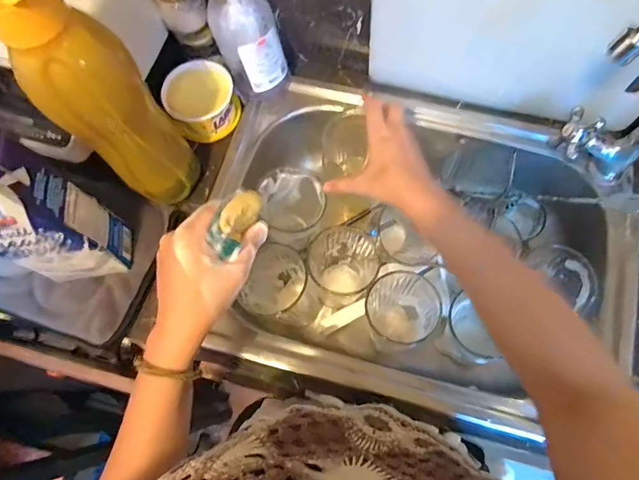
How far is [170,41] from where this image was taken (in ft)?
1.804

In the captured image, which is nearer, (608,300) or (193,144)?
(608,300)

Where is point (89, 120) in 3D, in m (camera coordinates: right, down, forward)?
(-0.206, -0.106, 0.382)

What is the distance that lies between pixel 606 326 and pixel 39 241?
0.592 meters

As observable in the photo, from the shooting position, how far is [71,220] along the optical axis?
15.62 inches

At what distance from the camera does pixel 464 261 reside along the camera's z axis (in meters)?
0.345

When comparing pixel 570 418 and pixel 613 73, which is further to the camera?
pixel 613 73

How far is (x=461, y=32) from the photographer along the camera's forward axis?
1.537 feet

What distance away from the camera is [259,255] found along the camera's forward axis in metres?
0.551

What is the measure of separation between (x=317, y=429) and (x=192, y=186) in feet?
1.187

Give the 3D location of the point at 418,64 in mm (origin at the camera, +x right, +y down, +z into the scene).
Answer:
(127, -222, 519)

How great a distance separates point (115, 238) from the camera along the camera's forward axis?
1.532 feet

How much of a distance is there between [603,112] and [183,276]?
518 mm

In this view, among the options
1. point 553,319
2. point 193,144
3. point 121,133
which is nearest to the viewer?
point 553,319

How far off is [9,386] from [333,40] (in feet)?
2.505

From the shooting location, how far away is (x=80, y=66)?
0.342 meters

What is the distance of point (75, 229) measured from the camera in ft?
1.310

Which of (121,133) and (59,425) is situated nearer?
(121,133)

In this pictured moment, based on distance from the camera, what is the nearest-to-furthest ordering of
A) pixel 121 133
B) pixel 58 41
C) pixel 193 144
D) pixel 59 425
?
pixel 58 41
pixel 121 133
pixel 193 144
pixel 59 425

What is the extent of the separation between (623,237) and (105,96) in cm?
57.4

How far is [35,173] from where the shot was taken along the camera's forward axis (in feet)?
1.182

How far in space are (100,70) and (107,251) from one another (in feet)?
0.609

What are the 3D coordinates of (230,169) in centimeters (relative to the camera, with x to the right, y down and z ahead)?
(-11.5, -9.1, 54.2)
